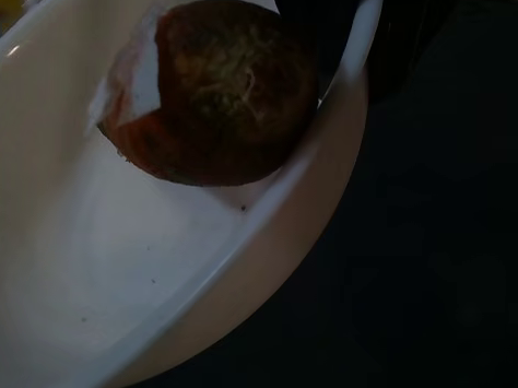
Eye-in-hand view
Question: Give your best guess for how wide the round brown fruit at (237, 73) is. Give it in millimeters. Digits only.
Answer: 27

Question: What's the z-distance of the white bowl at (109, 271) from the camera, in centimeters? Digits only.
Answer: 13.7

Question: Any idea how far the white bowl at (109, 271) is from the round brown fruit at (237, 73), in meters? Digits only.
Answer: 0.098

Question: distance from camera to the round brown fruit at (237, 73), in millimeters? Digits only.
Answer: 71

